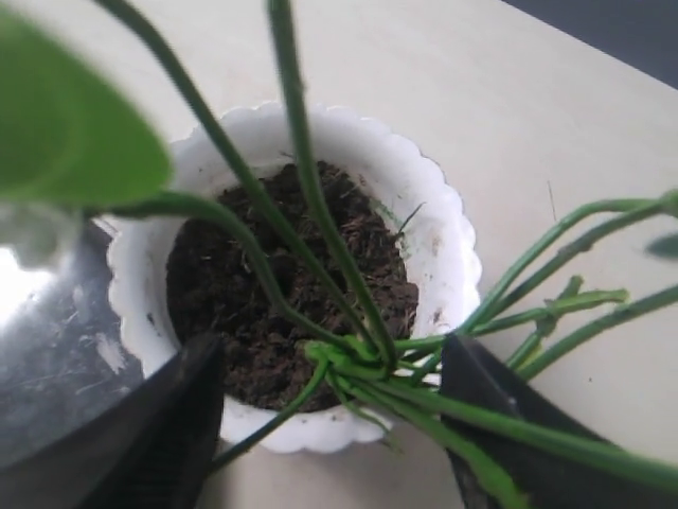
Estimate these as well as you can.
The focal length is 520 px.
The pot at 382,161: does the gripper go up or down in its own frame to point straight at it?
up
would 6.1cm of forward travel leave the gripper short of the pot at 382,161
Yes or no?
yes
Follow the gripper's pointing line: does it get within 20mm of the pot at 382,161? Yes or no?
no
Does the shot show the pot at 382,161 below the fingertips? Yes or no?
no
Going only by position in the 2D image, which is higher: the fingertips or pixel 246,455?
the fingertips
